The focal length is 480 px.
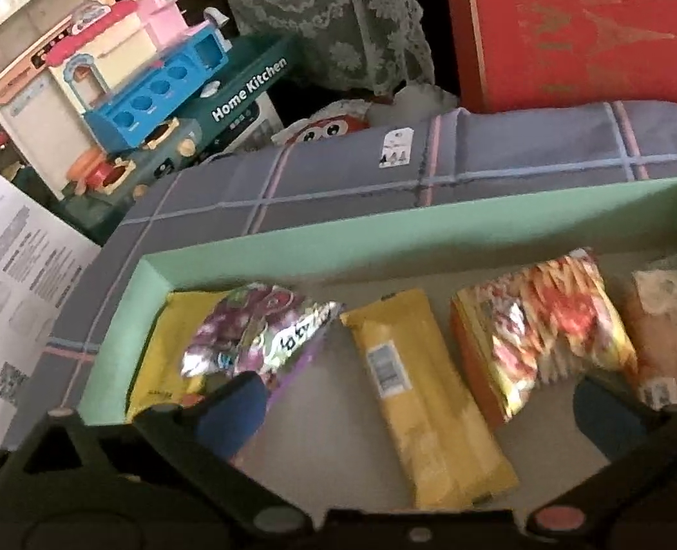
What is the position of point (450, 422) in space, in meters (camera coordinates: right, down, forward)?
(0.053, 0.073, 0.224)

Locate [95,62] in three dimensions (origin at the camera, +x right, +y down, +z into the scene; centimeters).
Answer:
(-44.8, -36.4, 71.3)

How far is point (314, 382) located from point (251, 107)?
71.8cm

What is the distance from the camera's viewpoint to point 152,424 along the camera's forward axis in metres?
0.083

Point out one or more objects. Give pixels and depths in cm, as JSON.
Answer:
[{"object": "orange-red crinkled bag", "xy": [540, 333], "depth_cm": 20.0}, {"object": "small tan packet", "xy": [669, 341], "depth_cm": 18.0}, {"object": "yellow bar", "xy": [425, 398], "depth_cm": 23.6}]

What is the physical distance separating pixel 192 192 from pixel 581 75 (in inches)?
16.53

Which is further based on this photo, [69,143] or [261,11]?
[261,11]

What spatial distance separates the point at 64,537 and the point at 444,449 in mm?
196

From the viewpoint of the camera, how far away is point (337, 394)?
274 mm

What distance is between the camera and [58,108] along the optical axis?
0.765m

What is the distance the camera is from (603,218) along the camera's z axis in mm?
234

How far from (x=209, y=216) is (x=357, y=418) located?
0.907 feet

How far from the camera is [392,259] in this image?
29.4 centimetres

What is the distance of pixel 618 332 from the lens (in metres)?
0.184

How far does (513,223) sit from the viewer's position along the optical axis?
0.832ft

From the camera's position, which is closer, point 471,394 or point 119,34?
point 471,394

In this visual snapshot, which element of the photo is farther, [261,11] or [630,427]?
[261,11]

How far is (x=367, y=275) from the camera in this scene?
309 mm
